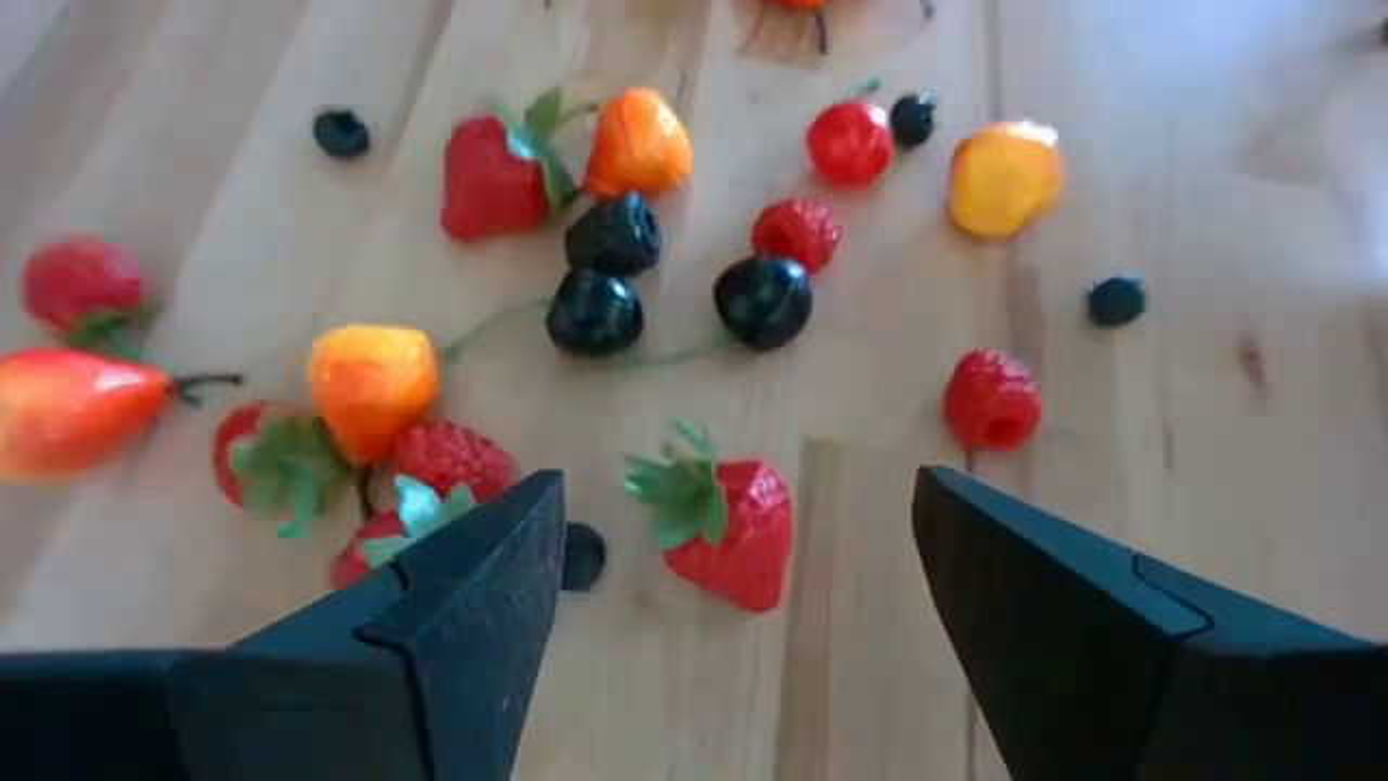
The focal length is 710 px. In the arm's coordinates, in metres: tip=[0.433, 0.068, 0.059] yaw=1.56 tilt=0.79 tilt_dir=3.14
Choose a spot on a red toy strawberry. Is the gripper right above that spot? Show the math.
Red toy strawberry: at (716, 500)
Going straight down, the gripper lands at: (740, 564)
Error right in the picture ≈ -0.005 m
Error up in the picture ≈ 0.012 m
Picture right, in the arm's axes = (cos(yaw), sin(yaw)) = (cos(1.56), sin(1.56)) = (0.011, 1.000)
Picture up, in the arm's axes = (-sin(yaw), cos(yaw)) = (-1.000, 0.011)
Move = error right * picture right + error up * picture up = -0.005 * (0.011, 1.000) + 0.012 * (-1.000, 0.011) = (-0.012, -0.005) m
New position = tip + move = (0.433, 0.068) + (-0.012, -0.005) = (0.421, 0.063) m
Length of the move = sqrt((-0.012)^2 + (-0.005)^2) = 0.013 m
Lined up (within 0.02 m)? 0.013 < 0.02, so yes
